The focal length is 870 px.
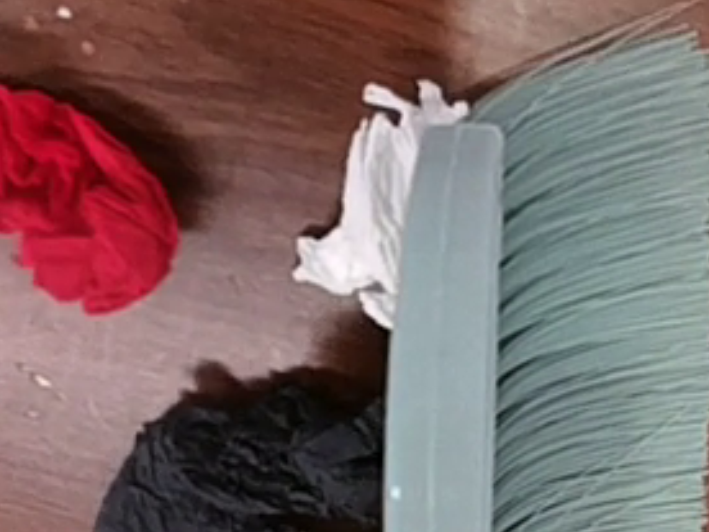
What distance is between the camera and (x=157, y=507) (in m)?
0.172

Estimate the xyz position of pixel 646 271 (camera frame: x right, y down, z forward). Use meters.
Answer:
(0.049, 0.001, 0.142)

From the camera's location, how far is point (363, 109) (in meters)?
0.147

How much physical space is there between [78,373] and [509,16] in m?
0.106

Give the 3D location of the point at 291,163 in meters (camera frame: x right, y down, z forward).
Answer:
(-0.011, -0.018, 0.151)

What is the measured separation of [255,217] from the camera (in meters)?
0.155

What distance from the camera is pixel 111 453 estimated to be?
0.567 feet

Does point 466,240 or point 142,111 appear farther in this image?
point 142,111

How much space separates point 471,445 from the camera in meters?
0.080

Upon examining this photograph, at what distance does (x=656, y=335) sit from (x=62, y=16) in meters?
0.118

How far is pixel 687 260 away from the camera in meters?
0.144

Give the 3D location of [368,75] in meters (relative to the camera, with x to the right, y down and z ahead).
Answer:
(0.002, -0.032, 0.145)

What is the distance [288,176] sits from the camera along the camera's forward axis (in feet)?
0.498

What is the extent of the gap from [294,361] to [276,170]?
0.119 ft

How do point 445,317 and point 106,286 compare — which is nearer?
point 445,317

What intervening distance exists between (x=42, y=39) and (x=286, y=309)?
0.067 m

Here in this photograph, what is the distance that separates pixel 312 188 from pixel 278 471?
5.5 centimetres

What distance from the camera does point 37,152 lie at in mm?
140

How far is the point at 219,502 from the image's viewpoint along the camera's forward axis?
0.549 ft

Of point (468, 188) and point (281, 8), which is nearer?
point (468, 188)

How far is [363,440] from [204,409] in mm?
32
